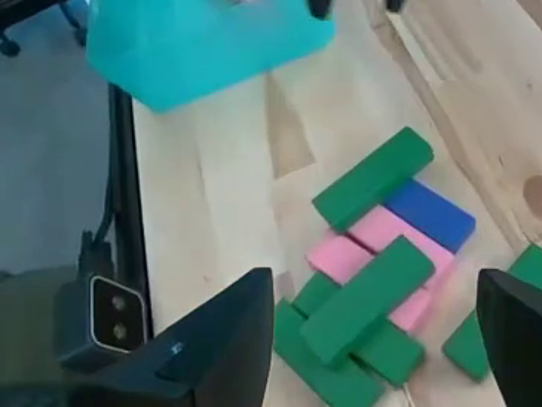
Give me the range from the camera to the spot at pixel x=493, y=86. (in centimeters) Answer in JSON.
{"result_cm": 30.5}

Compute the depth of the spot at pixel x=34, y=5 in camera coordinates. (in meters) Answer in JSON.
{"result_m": 0.584}

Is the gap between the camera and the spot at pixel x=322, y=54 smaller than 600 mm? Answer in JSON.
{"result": true}

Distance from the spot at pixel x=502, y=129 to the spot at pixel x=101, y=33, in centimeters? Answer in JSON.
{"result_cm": 31.4}

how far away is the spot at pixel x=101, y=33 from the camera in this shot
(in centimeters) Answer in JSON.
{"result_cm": 40.4}

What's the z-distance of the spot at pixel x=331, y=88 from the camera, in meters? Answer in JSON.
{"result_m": 0.361}

